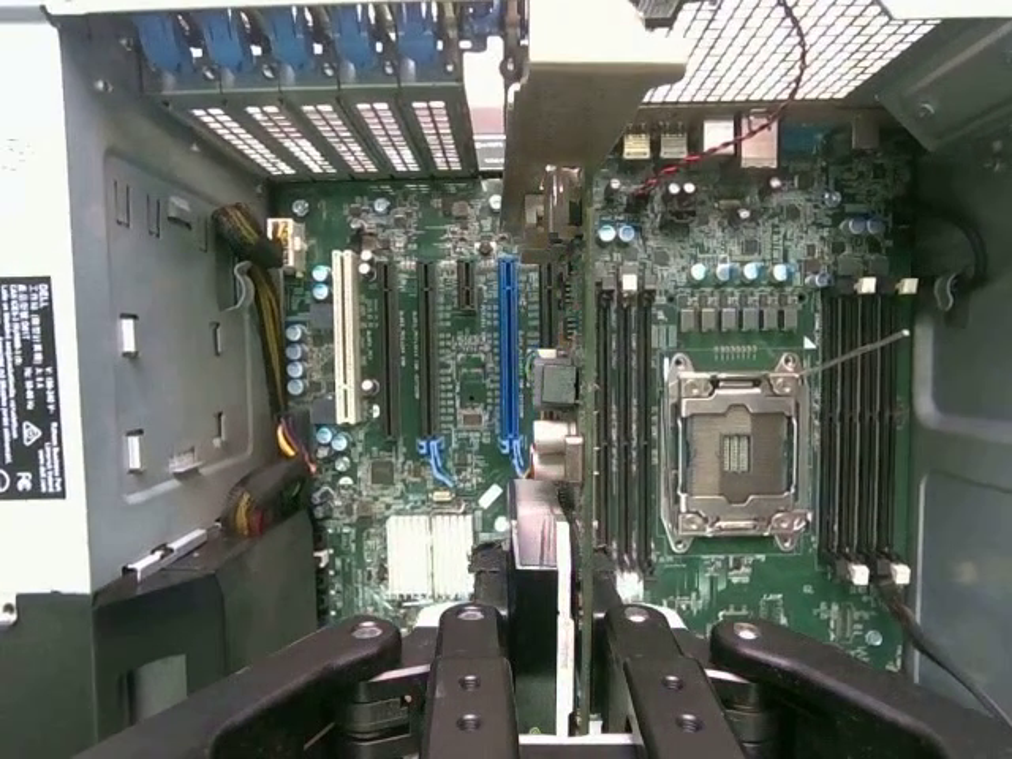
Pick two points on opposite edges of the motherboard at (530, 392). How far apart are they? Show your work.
Real span ≈ 31.6 cm
Edges: (288, 387), (908, 400)
Span in pixels = sqrt((908 - 288)^2 + (400 - 387)^2) = 620 px
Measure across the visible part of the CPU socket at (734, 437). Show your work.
Real span ≈ 8.4 cm
Edges: (733, 373), (736, 537)
Span in pixels = sqrt((736 - 733)^2 + (537 - 373)^2) = 164 px
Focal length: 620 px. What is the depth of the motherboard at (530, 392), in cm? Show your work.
Depth = focal length * real span / span in pixels = 620 * 31.6 / 620 = 31.6 cm
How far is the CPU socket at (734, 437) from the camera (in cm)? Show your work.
Depth = focal length * real span / span in pixels = 620 * 8.4 / 164 = 31.8 cm
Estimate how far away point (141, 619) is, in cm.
19.1
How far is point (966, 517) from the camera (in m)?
0.284
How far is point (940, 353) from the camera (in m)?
0.303
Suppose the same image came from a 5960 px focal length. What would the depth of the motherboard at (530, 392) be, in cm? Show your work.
Depth = focal length * real span / span in pixels = 5960 * 31.6 / 620 = 303.8 cm
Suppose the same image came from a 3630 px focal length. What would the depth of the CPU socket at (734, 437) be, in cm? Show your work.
Depth = focal length * real span / span in pixels = 3630 * 8.4 / 164 = 185.9 cm
